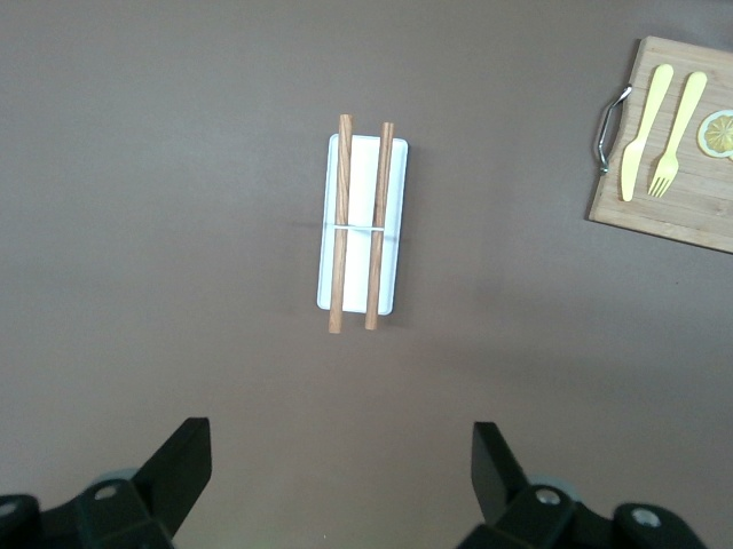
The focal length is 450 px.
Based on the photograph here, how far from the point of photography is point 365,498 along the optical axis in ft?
2.20

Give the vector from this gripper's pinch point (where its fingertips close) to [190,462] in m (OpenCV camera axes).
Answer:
(-0.045, -0.006, -0.028)

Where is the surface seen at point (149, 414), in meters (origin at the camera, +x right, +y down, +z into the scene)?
(-0.333, 0.204, 0.665)

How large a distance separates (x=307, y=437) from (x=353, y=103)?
0.48 meters

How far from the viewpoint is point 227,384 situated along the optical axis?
25.78 inches

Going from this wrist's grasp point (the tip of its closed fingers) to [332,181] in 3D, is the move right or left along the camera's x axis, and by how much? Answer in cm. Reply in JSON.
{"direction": "left", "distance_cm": 4.1}

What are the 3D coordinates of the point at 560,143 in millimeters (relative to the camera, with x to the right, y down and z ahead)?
(255, -183, 592)

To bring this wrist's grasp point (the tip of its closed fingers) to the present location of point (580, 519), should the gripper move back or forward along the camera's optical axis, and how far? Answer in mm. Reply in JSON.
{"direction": "back", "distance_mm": 62}

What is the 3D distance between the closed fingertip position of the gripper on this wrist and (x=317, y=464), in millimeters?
552

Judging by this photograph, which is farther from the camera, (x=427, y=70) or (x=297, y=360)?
(x=297, y=360)

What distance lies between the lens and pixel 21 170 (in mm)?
623

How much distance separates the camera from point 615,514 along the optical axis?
0.10 meters

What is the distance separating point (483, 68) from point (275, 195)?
327 millimetres

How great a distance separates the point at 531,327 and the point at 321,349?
0.30 m

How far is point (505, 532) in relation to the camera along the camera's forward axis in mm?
93

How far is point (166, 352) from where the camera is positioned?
65.1 centimetres

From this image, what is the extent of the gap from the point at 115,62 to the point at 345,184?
1.278 feet

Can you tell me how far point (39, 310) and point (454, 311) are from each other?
0.61 metres

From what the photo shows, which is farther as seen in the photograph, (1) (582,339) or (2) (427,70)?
(1) (582,339)

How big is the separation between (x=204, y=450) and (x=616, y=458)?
2.238 feet

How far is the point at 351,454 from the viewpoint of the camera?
0.66m

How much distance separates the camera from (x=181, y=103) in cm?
60.3

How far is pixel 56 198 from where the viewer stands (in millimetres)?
626

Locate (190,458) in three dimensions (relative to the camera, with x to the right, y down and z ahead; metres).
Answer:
(-0.055, 0.055, 0.136)
